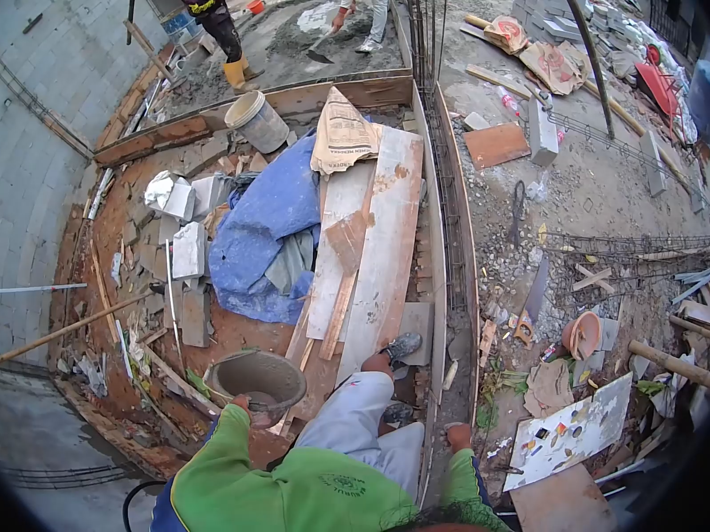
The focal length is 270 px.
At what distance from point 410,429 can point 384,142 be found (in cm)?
131.2

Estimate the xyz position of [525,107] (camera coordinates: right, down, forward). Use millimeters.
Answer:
(1325, -1113, 1495)

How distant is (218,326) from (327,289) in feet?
2.58

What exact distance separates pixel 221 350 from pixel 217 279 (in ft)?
1.58

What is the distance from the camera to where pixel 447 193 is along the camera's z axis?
4.550 ft

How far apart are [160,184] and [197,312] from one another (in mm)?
814

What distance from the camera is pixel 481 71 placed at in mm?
1618

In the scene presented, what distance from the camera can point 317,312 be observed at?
1293mm

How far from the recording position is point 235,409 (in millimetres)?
535

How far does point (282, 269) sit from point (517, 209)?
1402mm

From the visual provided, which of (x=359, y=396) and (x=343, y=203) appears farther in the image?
(x=343, y=203)

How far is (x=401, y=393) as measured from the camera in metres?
1.26

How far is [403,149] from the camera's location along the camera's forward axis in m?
1.34

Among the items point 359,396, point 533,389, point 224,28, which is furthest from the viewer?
point 224,28

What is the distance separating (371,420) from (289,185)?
113.6 centimetres

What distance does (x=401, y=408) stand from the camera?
1.19 m

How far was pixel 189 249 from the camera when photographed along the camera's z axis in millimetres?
1308

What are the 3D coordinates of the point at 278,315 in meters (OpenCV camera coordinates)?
(-0.412, 0.283, 1.448)

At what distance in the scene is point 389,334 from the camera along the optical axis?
1281 millimetres

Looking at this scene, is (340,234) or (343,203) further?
(343,203)

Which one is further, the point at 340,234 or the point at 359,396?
the point at 340,234

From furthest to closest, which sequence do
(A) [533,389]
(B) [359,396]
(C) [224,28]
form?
1. (C) [224,28]
2. (A) [533,389]
3. (B) [359,396]

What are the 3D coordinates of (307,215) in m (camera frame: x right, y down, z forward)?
(-0.235, -0.248, 1.307)
